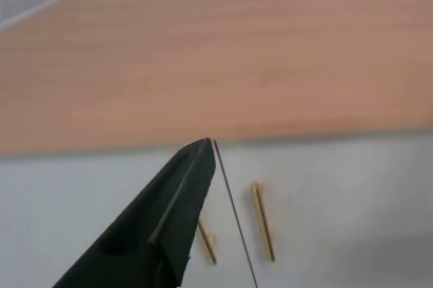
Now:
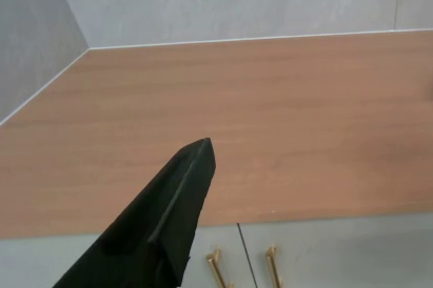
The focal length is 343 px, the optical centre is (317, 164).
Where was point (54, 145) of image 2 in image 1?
[4, 70]
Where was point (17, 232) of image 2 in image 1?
out of view
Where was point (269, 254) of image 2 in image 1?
[255, 191]
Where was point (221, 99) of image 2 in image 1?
[205, 30]
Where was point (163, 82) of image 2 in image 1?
[141, 18]
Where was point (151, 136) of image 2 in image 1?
[119, 60]
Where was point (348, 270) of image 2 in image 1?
[350, 215]
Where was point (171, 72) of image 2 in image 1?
[151, 10]
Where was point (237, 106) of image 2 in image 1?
[222, 35]
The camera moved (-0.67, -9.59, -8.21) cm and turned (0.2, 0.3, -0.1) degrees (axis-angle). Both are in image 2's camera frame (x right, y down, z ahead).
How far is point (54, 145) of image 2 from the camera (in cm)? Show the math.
Same point in image 1: (4, 70)
Lens distortion: small
With the camera's turn undone = (4, 70) rotated by (-0.2, -0.3, 0.1) degrees = (1, 70)
Shift in y = 70 - 145 = -75 px
Pixels from centre = 70 - 164 = -94 px
Depth = (focal length * move down - pixels from centre * move ahead) / shift = (343 * (-9.59) - (-94) * (-8.21)) / (-75) = (-3289.37 - 771.74) / (-75) = -4061.11 / (-75) = 54.1 cm
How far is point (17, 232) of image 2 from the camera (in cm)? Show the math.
Same point in image 1: out of view, so can't triangulate
Estimated depth ~ 40.1 cm
